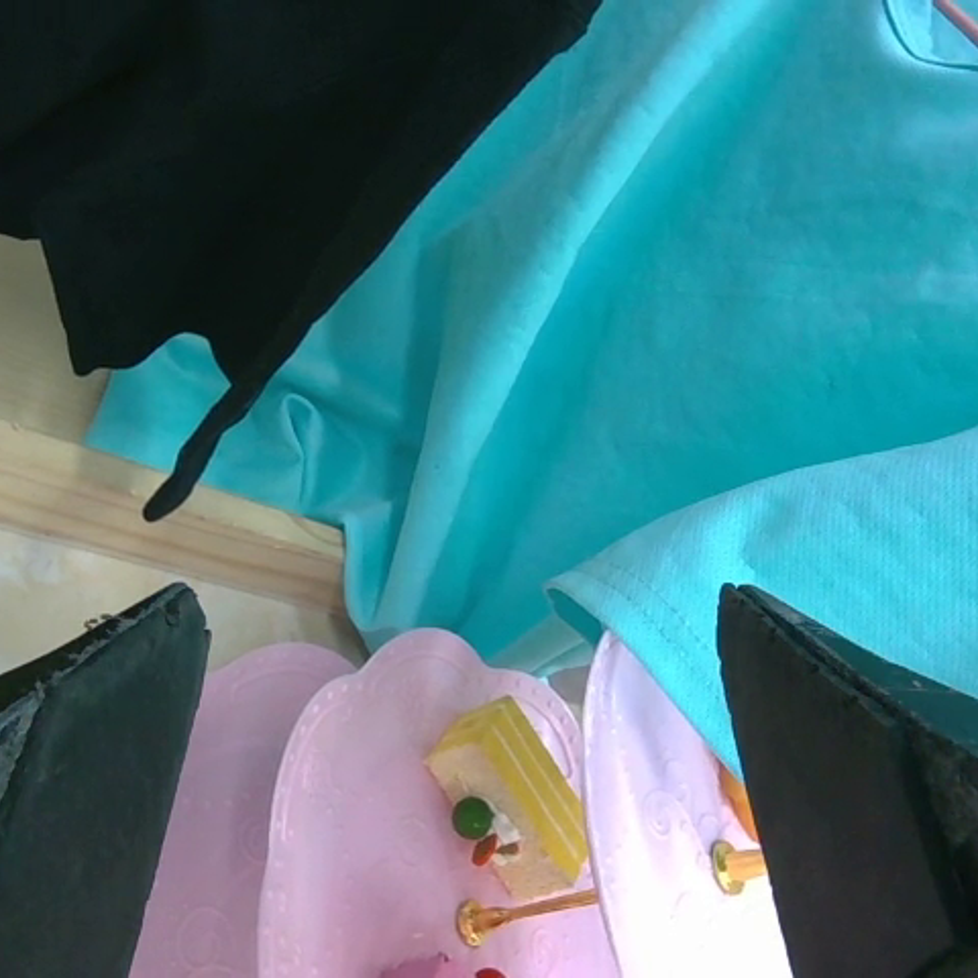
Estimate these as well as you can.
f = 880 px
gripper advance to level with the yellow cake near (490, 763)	1.8 inches
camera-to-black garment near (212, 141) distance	10.4 inches
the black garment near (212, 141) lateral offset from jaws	Left 2.9 inches
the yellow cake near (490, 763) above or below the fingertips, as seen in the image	Below
